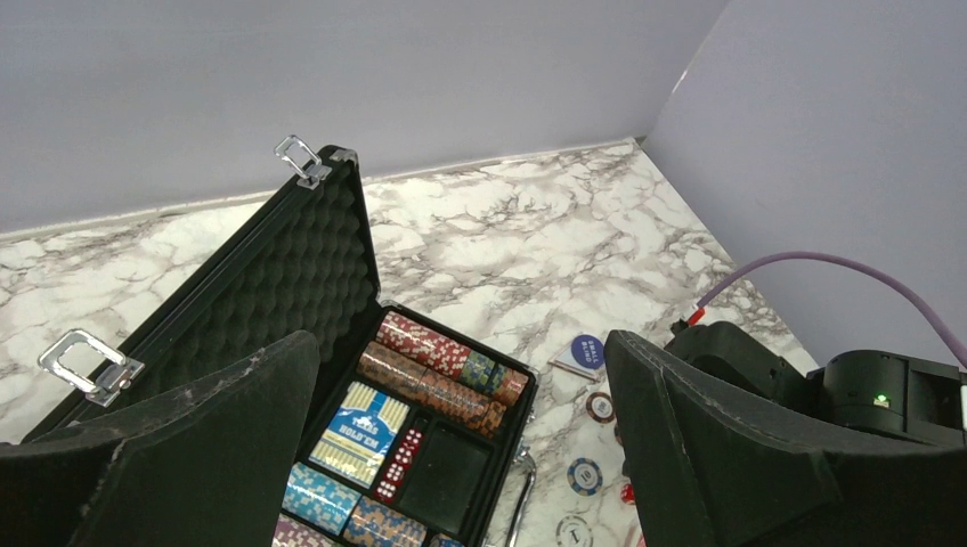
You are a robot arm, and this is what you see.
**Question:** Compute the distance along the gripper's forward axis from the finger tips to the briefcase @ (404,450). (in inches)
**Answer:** 4 in.

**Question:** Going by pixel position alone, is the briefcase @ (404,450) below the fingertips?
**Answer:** Yes.

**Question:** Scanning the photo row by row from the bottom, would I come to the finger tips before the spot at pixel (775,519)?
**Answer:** No.

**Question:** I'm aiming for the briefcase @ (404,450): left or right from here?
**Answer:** Should be left.

